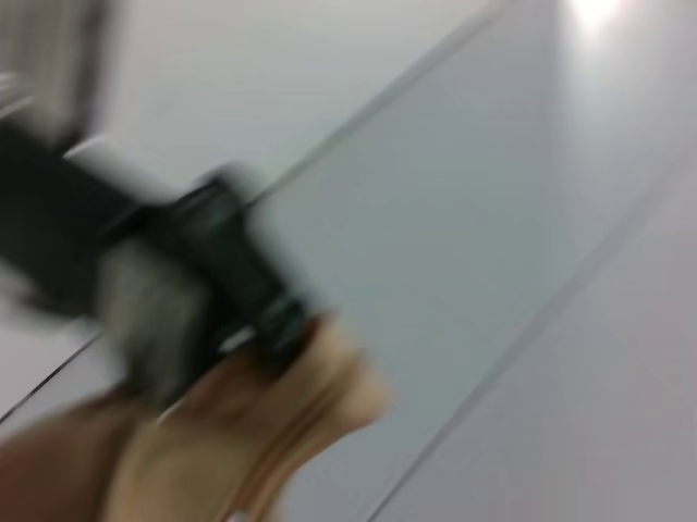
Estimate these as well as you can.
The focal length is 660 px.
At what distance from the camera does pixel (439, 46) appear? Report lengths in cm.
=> Around 92.2 centimeters
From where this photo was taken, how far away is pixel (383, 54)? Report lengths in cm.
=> Around 86.9 centimeters
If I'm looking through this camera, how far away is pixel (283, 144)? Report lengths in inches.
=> Around 32.5 inches
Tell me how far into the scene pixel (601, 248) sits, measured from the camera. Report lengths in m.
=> Around 0.626 meters
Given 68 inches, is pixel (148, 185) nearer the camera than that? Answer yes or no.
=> Yes
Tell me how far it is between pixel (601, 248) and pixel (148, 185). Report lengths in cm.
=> Around 48.0 centimeters
